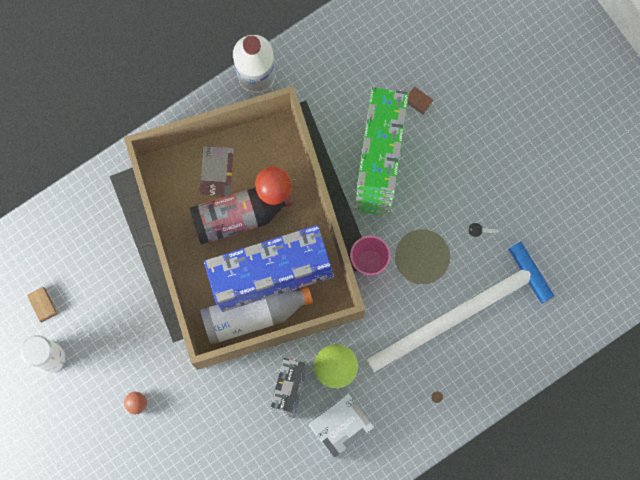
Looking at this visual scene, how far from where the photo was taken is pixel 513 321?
8.942 feet

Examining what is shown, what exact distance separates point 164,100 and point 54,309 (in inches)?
45.21

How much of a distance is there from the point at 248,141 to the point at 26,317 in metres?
0.49

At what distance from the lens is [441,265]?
8.983ft

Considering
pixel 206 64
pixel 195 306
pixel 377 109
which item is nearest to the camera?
pixel 377 109

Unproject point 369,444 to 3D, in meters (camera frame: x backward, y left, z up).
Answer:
(-2.692, -0.084, -0.348)

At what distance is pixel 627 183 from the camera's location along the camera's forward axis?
2.76 m

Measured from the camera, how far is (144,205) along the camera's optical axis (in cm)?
264.1

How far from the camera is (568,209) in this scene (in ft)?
9.05

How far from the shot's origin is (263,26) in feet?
12.44

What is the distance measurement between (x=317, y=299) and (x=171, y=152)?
1.198ft

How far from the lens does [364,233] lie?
2752 millimetres

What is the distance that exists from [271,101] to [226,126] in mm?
114

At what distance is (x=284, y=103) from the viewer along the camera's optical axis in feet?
8.96

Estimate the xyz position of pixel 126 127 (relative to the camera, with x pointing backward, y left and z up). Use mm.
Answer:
(-3751, 459, 267)

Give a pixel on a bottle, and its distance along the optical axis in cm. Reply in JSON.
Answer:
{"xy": [254, 63], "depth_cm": 264.7}

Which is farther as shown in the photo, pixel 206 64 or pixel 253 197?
pixel 206 64

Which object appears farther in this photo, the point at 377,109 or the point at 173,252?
the point at 173,252

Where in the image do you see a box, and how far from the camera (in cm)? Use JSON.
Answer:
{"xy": [288, 387], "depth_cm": 253.9}
